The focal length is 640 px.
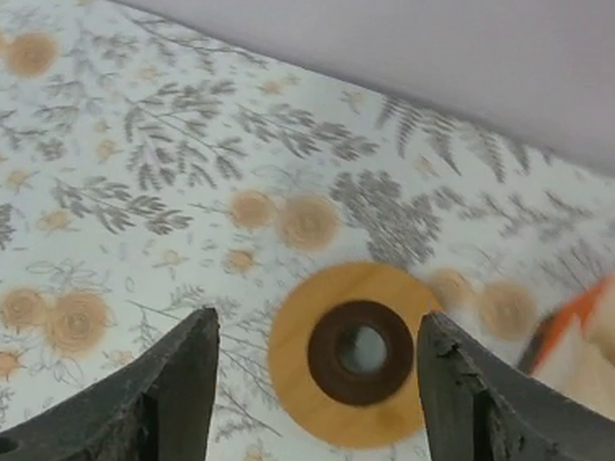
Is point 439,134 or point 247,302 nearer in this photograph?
point 247,302

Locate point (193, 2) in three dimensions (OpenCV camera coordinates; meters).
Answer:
(-0.085, -0.170, 0.483)

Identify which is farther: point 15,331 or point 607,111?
point 15,331

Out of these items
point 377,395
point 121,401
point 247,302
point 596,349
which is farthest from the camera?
point 247,302

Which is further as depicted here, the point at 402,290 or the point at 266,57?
the point at 266,57

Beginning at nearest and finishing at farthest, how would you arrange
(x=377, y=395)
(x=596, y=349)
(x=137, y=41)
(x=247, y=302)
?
(x=596, y=349), (x=377, y=395), (x=247, y=302), (x=137, y=41)

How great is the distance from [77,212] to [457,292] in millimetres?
274

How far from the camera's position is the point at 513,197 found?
1.462ft

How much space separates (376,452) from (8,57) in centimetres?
40.6

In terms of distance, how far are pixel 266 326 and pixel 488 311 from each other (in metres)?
0.149

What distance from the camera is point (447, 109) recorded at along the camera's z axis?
0.472 m

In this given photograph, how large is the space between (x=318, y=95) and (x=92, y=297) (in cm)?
21.8

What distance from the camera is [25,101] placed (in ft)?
1.625

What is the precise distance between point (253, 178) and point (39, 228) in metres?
0.157

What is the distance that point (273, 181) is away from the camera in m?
0.461

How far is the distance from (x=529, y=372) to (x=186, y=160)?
280mm

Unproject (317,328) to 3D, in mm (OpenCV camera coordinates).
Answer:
(7, 63, 412)

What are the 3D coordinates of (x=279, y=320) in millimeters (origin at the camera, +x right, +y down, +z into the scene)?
(-18, 59, 419)

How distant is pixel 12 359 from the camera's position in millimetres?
433

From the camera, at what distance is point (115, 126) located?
1.587ft

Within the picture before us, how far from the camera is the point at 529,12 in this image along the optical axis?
1.164ft

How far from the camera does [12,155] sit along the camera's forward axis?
482 millimetres

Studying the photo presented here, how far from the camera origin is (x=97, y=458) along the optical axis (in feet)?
0.237
